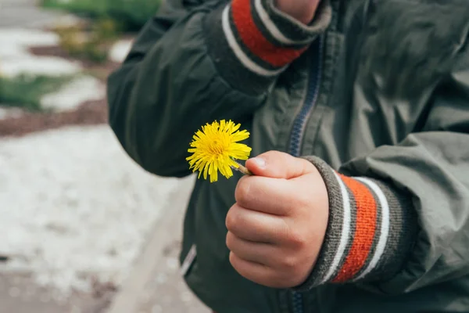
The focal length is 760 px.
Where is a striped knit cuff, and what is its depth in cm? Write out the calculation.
Location: (363, 230)
Endpoints: (356, 282), (369, 178)
Apparent size = sqrt((369 - 356)^2 + (282 - 178)^2) = 105 px
Actual size: about 5.6 cm
Distance from the camera = focal length * actual size / apparent size = 760 * 5.6 / 105 = 40.5 cm
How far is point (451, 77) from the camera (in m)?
0.45
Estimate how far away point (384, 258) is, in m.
0.42
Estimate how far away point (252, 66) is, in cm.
47.6
